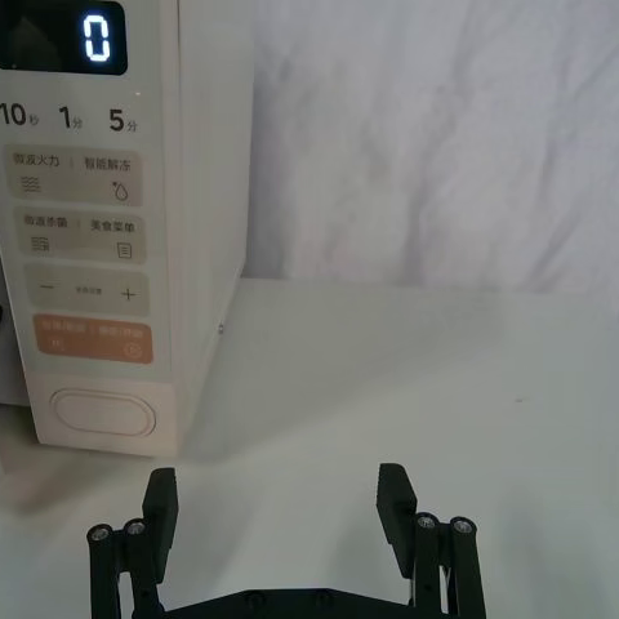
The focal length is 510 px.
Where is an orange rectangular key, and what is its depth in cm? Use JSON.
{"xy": [94, 338], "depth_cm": 24.4}
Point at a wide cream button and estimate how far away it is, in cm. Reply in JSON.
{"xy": [102, 418], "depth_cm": 26.9}
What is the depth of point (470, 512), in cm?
27.5
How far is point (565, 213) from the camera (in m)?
0.556
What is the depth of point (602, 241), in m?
0.569
